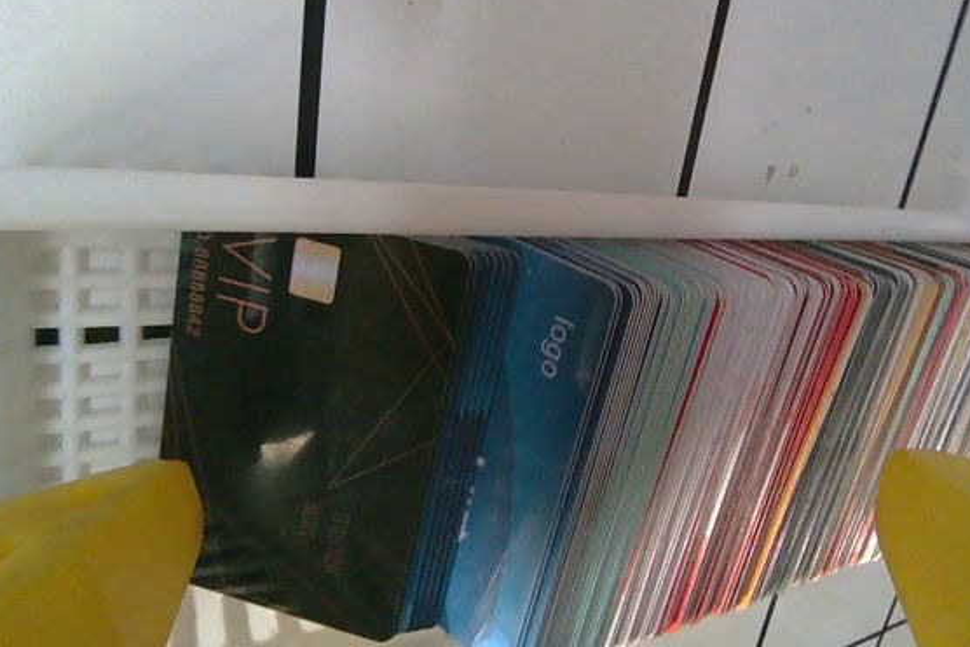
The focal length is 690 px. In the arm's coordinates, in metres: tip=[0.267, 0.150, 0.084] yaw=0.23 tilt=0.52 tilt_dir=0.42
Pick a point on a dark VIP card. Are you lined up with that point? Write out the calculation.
Dark VIP card: at (313, 342)
Going straight down, the gripper lands at: (429, 369)
Gap right in the image ~ -0.017 m
Gap up in the image ~ 0.004 m
Image right, in the arm's axes = (cos(yaw), sin(yaw)) = (cos(0.23), sin(0.23)) = (0.974, 0.228)
Image up, in the arm's axes = (-sin(yaw), cos(yaw)) = (-0.228, 0.974)
Move = gap right * image right + gap up * image up = -0.017 * (0.974, 0.228) + 0.004 * (-0.228, 0.974) = (-0.017, 0.000) m
Target = tip + move = (0.267, 0.150) + (-0.017, 0.000) = (0.250, 0.150) m
Length of the move = sqrt((-0.017)**2 + 0.000**2) = 0.017 m
Lined up (within 0.02 m)? 0.017 < 0.02, so yes
